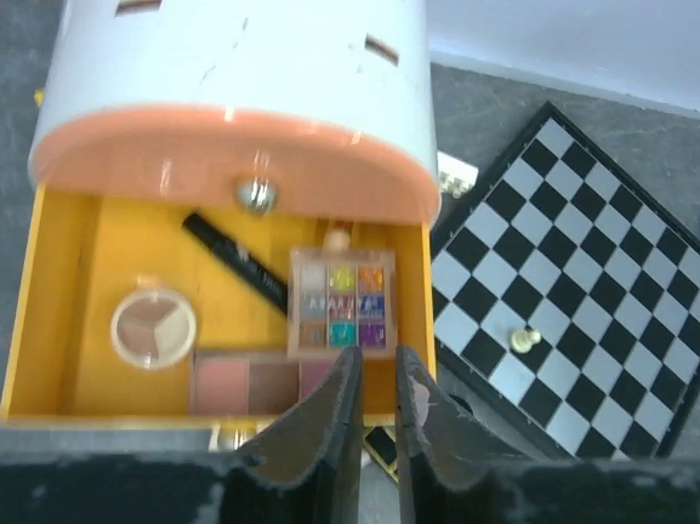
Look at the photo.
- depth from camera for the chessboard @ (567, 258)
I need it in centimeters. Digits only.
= 53.2
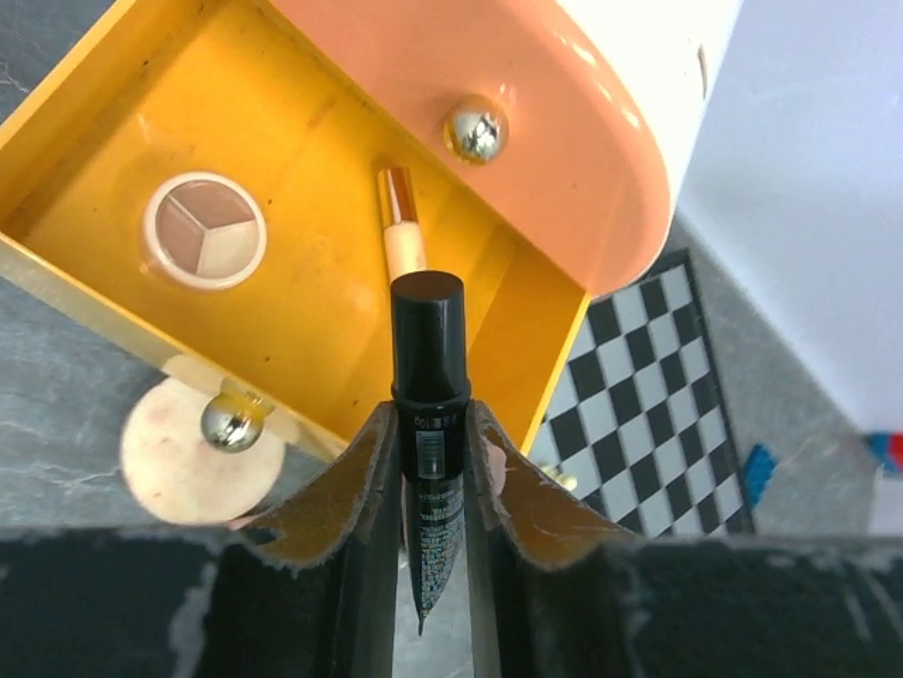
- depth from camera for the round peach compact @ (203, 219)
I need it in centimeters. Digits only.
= 25.1
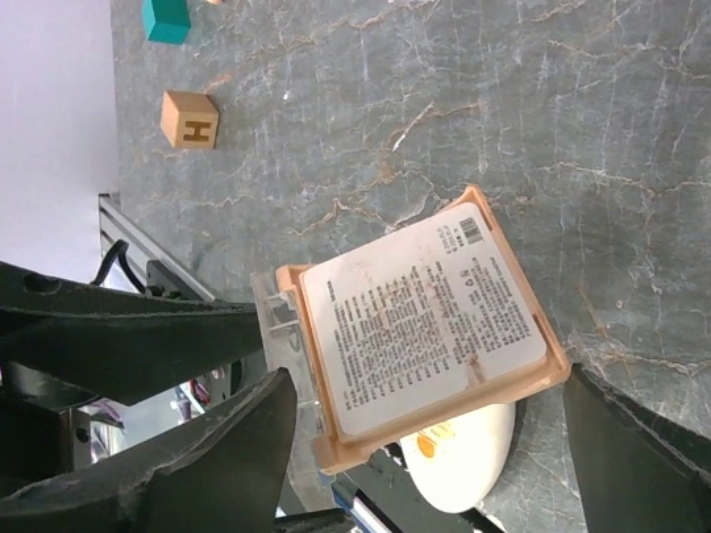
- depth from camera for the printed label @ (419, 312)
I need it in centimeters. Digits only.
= 16.1
